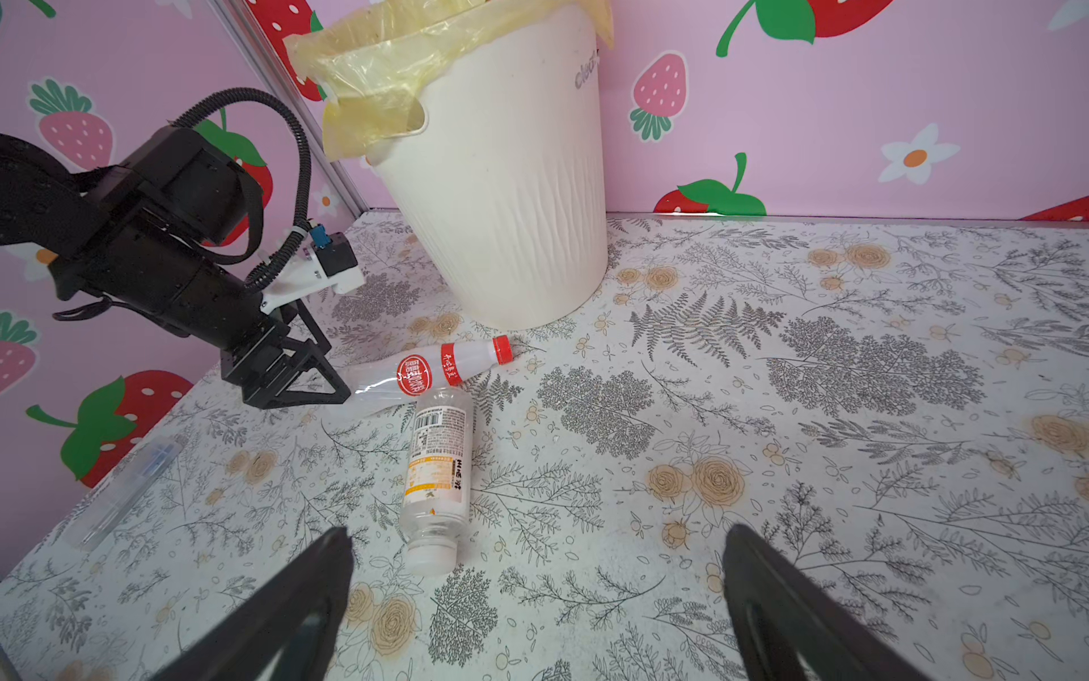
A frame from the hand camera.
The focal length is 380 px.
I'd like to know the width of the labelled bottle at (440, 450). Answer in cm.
Maybe 5.4 cm.
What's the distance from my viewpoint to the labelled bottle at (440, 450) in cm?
Its depth is about 33.7 cm.
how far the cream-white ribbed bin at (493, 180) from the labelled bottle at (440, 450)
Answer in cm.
Estimated: 22.4 cm.
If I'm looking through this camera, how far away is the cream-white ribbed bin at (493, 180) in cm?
Roughly 32.8 cm.
